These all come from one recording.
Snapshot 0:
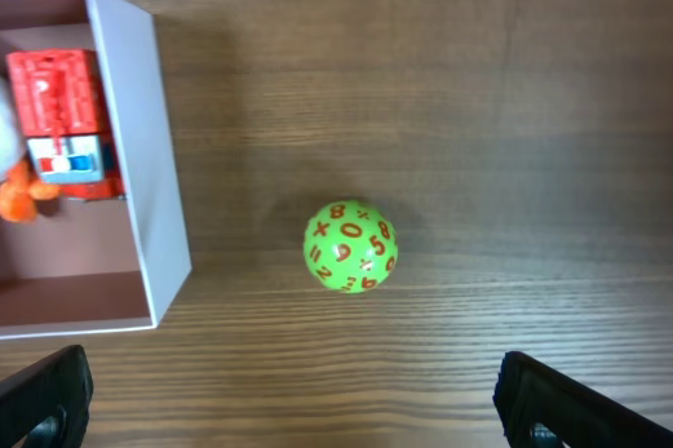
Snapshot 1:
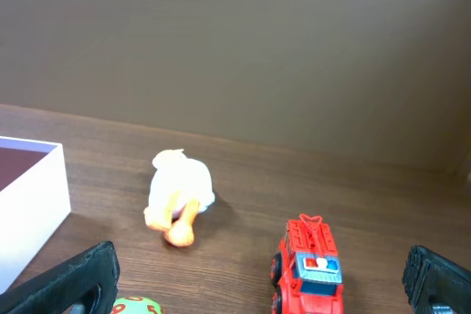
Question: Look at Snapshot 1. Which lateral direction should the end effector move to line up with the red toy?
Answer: Right

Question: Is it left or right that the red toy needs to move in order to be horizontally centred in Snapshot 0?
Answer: Right

